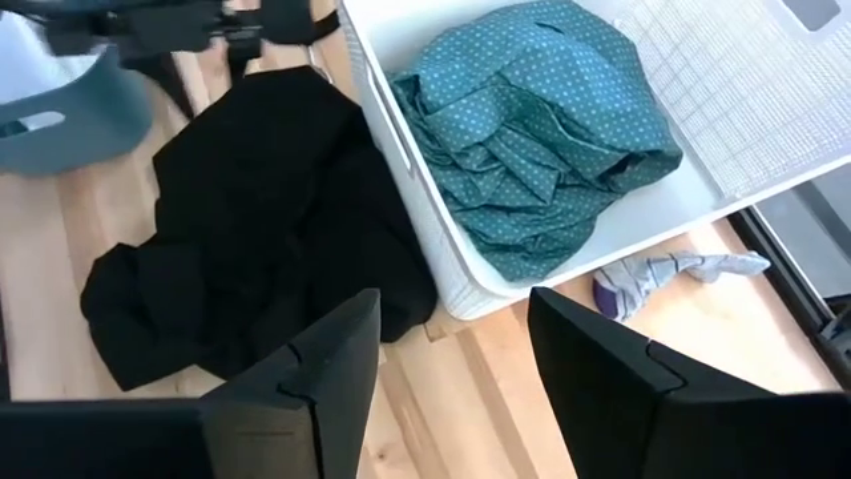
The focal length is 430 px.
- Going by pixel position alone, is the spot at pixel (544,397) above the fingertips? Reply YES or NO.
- NO.
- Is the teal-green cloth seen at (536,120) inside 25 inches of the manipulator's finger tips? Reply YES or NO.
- YES.
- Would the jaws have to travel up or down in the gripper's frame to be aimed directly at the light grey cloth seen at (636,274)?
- Down.
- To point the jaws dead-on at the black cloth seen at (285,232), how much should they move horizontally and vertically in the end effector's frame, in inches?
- Left by 5.3 inches, then down by 2.9 inches.
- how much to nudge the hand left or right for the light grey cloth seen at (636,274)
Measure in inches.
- Right by 7.5 inches.
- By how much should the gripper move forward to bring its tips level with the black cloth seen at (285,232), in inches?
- 10.3 inches.
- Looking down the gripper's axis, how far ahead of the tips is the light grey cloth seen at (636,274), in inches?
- 10.9 inches.
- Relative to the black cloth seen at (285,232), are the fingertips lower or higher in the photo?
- Lower.
